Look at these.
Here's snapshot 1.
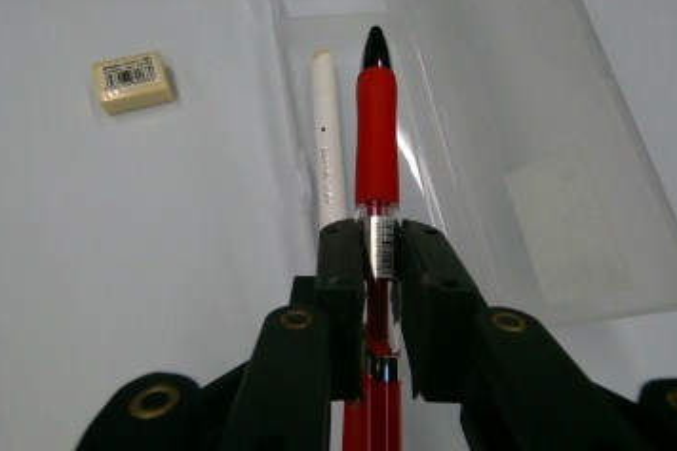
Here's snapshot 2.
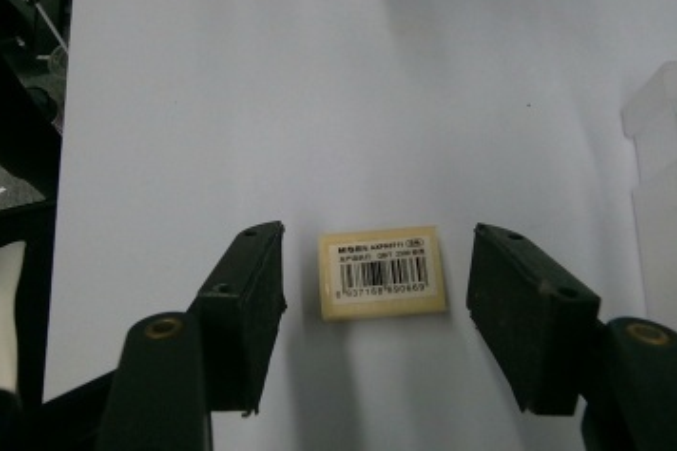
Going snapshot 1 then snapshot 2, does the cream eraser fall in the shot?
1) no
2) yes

2)

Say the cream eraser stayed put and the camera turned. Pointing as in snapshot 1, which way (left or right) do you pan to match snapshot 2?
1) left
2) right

1)

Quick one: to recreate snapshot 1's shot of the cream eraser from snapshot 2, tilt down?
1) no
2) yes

2)

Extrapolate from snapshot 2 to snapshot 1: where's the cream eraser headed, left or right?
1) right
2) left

2)

